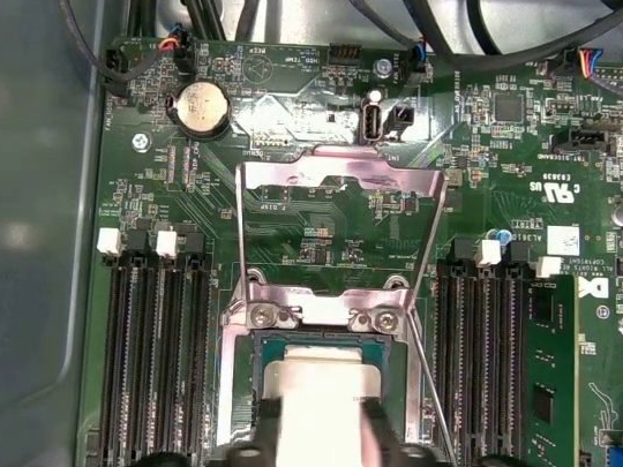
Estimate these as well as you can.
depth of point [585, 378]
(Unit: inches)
I'd say 7.1 in.

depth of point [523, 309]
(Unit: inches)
I'd say 6.9 in.

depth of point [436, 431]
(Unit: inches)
I'd say 6.8 in.

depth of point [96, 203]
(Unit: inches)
I'd say 6.9 in.

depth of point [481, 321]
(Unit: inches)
I'd say 6.9 in.

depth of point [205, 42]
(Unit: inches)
I'd say 7.2 in.

